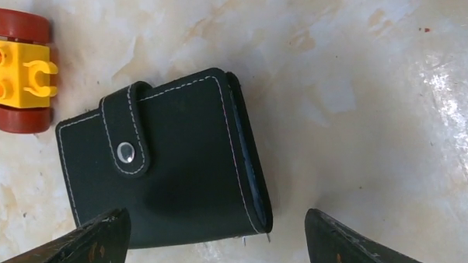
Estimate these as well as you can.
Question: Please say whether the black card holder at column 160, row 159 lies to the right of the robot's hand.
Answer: nope

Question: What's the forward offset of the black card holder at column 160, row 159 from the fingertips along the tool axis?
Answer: about 2.1 centimetres

